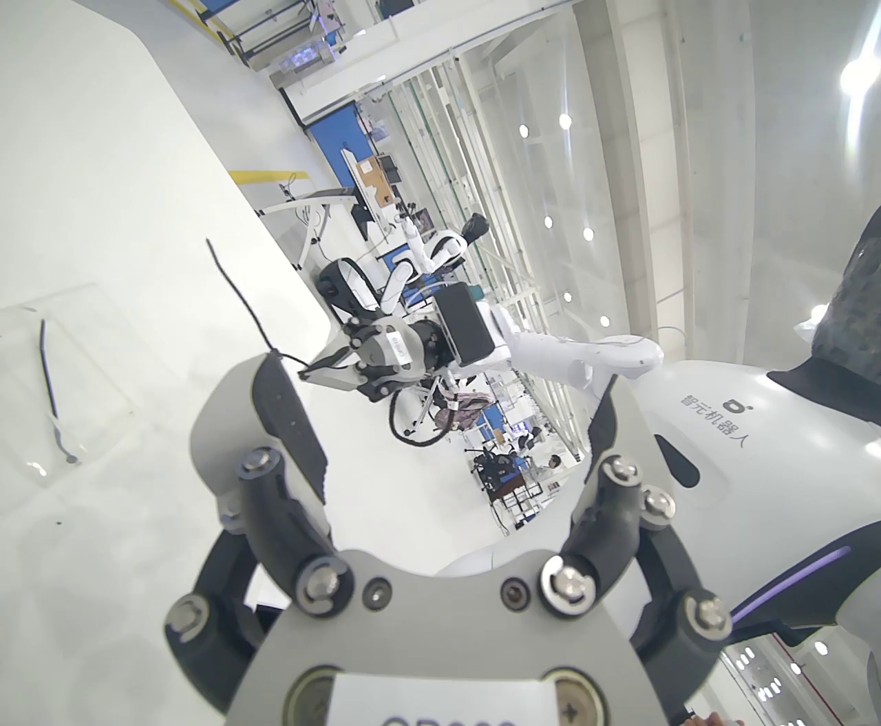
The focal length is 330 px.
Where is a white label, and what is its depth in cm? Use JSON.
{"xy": [396, 339], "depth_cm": 33.6}
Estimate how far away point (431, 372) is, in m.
0.374
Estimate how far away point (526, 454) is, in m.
5.135
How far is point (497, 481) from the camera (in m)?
5.037
